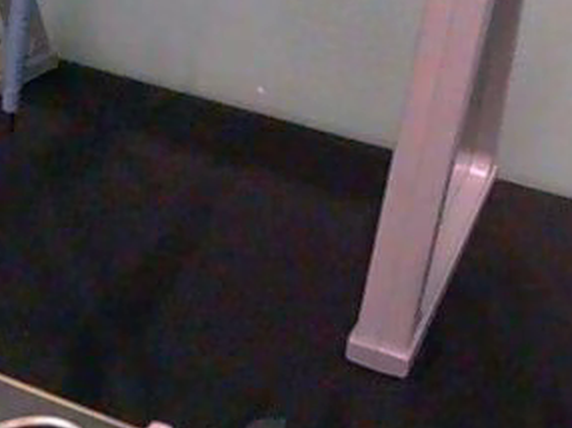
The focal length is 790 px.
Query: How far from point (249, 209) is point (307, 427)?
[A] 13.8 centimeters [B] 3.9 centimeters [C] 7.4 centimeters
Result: [A] 13.8 centimeters
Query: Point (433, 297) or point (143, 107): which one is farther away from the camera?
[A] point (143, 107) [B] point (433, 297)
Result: [A] point (143, 107)
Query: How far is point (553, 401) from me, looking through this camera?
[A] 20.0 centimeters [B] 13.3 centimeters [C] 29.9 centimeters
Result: [C] 29.9 centimeters
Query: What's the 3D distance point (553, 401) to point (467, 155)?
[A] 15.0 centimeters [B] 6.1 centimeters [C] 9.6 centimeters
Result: [A] 15.0 centimeters
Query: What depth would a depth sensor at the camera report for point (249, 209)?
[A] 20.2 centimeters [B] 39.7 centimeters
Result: [B] 39.7 centimeters
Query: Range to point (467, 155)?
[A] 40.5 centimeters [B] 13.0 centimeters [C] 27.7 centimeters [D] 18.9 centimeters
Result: [A] 40.5 centimeters
